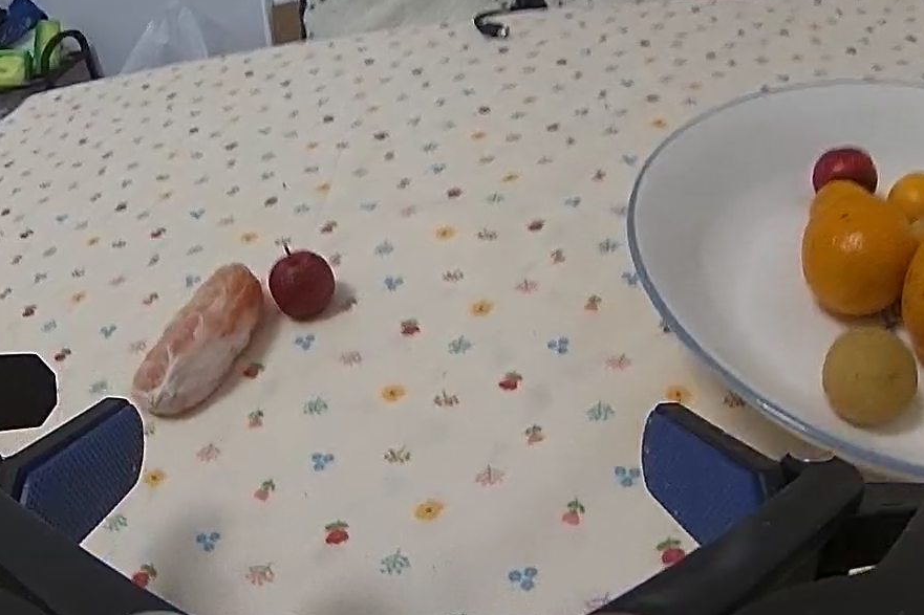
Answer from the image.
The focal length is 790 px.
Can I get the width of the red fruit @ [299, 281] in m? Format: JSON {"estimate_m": 0.024}
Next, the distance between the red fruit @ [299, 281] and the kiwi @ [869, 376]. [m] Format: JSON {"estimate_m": 0.190}
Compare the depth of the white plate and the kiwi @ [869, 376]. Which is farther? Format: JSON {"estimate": "white plate"}
